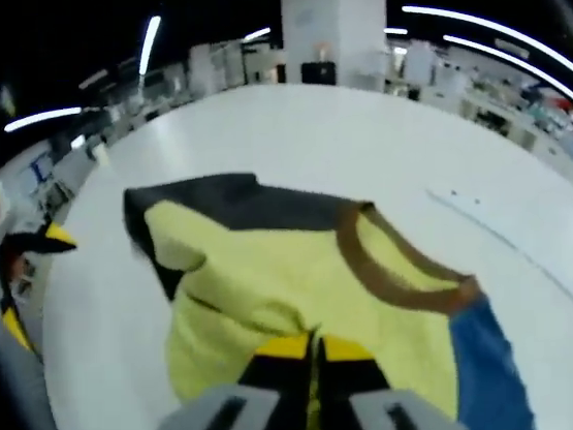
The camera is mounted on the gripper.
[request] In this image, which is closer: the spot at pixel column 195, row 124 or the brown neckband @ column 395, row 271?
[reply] I'd say the brown neckband @ column 395, row 271.
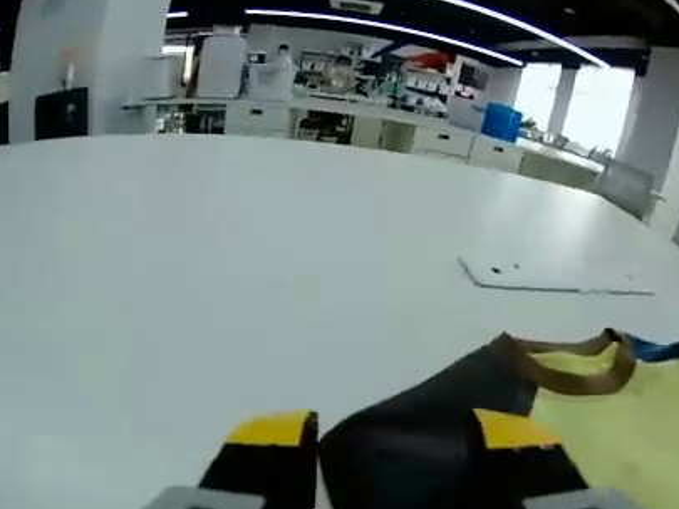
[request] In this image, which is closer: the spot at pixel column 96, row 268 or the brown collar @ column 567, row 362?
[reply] I'd say the brown collar @ column 567, row 362.
